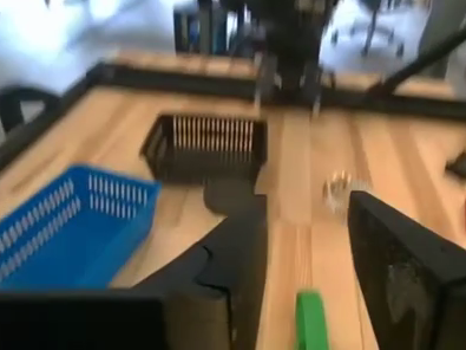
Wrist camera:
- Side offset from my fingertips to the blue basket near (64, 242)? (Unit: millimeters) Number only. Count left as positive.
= 235
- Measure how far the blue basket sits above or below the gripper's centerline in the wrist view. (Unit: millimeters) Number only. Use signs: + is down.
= 181
